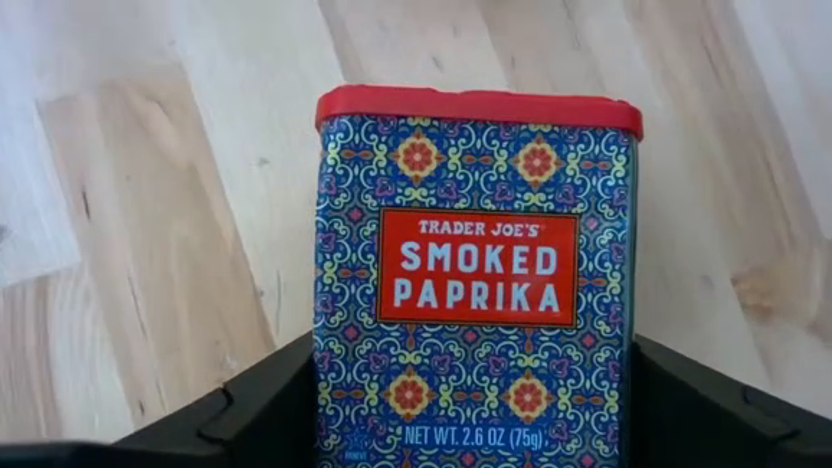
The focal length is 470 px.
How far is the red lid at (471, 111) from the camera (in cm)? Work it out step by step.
True size: about 6.0 cm
Edge pixels: (317, 107), (641, 116)
Size in pixels = sqrt((641 - 317)^2 + (116 - 107)^2) = 324 px
Depth = focal length * true size / size in pixels = 470 * 6.0 / 324 = 8.7 cm
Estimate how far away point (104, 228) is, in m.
0.132
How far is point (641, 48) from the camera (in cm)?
14.4
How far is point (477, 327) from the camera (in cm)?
8.3
